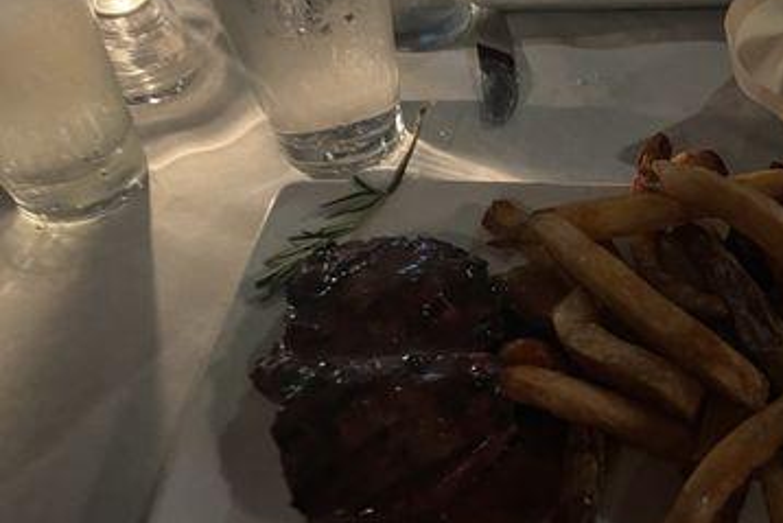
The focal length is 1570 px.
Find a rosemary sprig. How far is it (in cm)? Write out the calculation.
Location: (333, 222)
Endpoints: (259, 292), (427, 110)
Size in pixels = sqrt((427 - 259)^2 + (292 - 110)^2) = 248 px
True size: about 9.1 cm
Distance = focal length * true size / size in pixels = 1570 * 9.1 / 248 = 57.6 cm
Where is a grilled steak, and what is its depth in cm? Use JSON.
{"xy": [388, 386], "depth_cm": 48.8}
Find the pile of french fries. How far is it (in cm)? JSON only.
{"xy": [729, 351], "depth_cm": 48.5}
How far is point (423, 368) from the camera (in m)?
0.495
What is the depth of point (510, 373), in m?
0.492
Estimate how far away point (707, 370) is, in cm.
48.2
